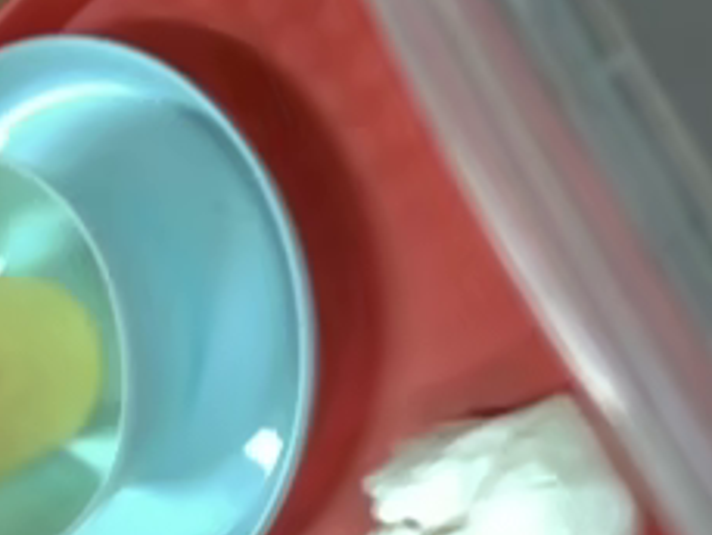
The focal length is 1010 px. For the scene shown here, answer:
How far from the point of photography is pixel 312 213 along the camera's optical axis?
0.29 m

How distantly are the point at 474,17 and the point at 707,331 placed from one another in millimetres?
102

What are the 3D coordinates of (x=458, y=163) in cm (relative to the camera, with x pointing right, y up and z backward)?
(1.6, 1.6, -16.4)

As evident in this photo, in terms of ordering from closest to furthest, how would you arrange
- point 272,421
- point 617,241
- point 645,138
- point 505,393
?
point 617,241 → point 645,138 → point 505,393 → point 272,421

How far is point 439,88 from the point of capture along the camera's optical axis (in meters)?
0.16

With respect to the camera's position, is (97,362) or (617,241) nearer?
(617,241)

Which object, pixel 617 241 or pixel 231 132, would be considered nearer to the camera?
pixel 617 241

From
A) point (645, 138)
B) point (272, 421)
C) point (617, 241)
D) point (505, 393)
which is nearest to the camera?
point (617, 241)

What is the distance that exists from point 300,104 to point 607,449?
0.13 m

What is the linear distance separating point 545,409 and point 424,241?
59 millimetres

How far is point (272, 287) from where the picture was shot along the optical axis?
0.29 meters

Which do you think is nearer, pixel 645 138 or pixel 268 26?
pixel 645 138

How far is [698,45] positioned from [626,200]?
0.134 feet

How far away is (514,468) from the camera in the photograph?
239 millimetres

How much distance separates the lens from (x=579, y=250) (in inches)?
6.42

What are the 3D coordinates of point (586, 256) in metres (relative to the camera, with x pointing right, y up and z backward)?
(0.036, 0.002, -0.163)

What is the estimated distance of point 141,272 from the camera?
1.007 feet

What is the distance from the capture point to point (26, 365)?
0.905 feet

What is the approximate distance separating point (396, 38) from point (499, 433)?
11.2 centimetres

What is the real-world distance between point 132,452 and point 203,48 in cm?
12.4

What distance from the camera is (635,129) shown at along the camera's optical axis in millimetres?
243

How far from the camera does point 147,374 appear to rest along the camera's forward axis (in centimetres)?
29.5

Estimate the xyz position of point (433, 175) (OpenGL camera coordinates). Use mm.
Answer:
(20, 24, -273)
